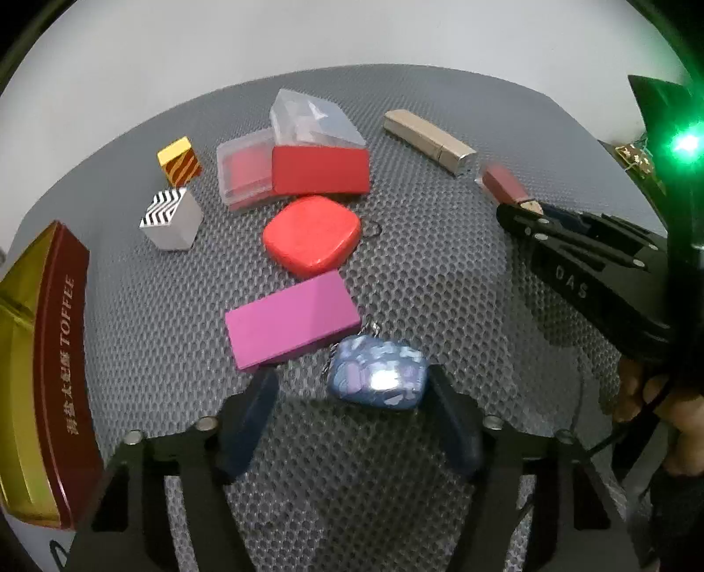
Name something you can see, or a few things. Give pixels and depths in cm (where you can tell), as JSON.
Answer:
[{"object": "toffee tin", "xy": [57, 352]}, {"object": "red tape measure", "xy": [312, 237], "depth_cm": 14.3}, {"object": "red block", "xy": [320, 169], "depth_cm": 15.0}, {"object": "pink block", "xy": [292, 323], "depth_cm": 12.4}, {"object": "blue patterned tin", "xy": [378, 378], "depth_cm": 10.5}]

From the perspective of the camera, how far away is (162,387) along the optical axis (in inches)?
4.83

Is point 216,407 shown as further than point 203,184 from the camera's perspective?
No

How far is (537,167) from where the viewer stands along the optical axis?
20.1 cm

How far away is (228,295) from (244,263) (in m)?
0.022

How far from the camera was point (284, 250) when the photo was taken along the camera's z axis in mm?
140

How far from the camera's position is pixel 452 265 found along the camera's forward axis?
153mm

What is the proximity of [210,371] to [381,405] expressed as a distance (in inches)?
3.54

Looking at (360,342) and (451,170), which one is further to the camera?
(451,170)

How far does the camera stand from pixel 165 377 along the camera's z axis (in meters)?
0.125

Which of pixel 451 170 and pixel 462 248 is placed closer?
pixel 462 248

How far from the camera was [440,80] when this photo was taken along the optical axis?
281 millimetres

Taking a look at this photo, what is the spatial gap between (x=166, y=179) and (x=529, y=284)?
0.308 meters

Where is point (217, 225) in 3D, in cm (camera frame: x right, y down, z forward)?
(-9.2, -5.2, 16.7)

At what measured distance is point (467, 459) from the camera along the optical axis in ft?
0.208

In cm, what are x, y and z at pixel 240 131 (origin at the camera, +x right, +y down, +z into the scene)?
(-11.0, -16.9, 21.7)

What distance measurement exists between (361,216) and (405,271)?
47 mm

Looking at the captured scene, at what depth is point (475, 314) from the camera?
0.139 metres
